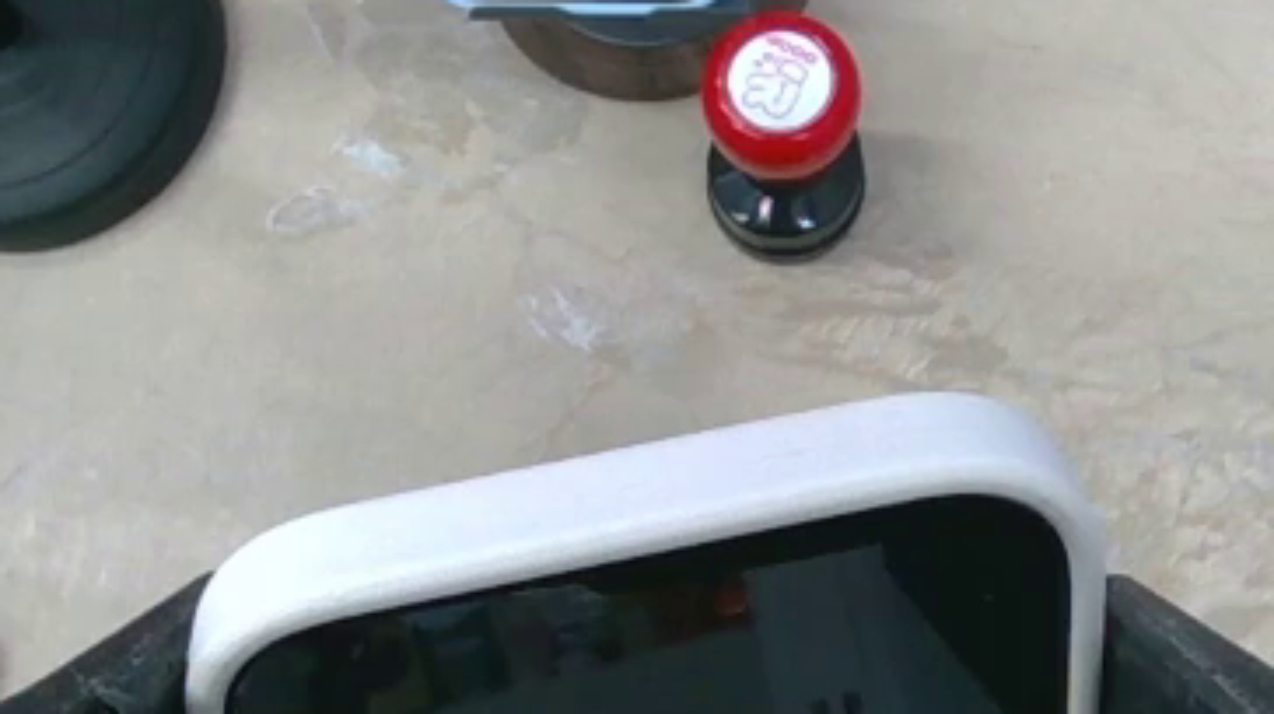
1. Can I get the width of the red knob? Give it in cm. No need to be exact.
About 3 centimeters
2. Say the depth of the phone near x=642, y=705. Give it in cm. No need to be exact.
About 12 centimeters
